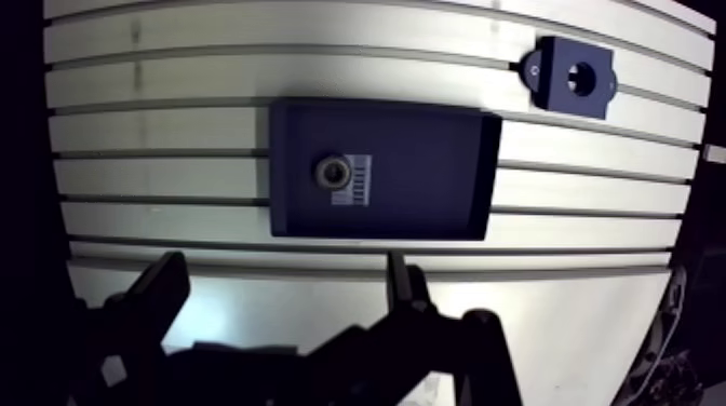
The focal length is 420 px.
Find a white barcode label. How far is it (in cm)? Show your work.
Pixel: (351, 197)
Edge pixels: (350, 204), (352, 154)
Apparent size = √((352 − 350)² + (204 − 154)²) = 50 px
Physical size ≈ 4.9 cm
Depth = focal length × physical size / apparent size = 420 × 4.9 / 50 = 41.2 cm
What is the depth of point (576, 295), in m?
0.461
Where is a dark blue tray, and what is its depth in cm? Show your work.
Pixel: (421, 147)
Edge pixels: (271, 166), (494, 173)
Apparent size = √((494 − 271)² + (173 − 166)²) = 223 px
Physical size ≈ 20.8 cm
Depth = focal length × physical size / apparent size = 420 × 20.8 / 223 = 39.2 cm
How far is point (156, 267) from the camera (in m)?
0.146
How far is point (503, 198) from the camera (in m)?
0.418
